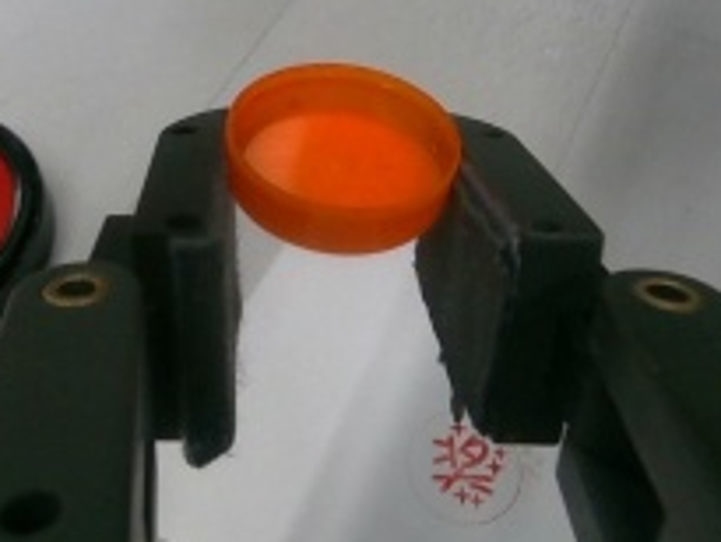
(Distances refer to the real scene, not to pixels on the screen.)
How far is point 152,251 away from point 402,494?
106mm

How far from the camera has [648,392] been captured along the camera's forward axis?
0.061m

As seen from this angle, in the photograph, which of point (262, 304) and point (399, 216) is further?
point (262, 304)

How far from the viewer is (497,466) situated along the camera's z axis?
0.541 feet

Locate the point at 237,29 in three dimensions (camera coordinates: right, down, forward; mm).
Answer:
(-37, -72, 225)

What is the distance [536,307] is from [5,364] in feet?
0.152

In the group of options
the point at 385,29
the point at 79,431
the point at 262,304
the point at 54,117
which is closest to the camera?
the point at 79,431

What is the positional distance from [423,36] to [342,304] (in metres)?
0.092

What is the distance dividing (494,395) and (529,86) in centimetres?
16.0

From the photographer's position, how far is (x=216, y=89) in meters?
0.213

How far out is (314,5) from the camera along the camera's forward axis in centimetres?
23.1

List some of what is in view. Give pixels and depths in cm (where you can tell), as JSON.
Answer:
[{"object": "orange cap", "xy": [342, 156]}, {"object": "red stamp", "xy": [469, 466], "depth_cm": 16.5}]

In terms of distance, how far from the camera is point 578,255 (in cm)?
7.0

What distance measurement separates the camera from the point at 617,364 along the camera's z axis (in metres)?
0.066

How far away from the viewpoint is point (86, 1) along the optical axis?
228 millimetres

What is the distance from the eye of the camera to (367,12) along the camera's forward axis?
0.759 ft

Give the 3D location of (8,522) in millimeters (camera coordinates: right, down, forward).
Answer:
(-22, 16, 45)

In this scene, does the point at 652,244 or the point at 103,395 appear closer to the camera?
the point at 103,395
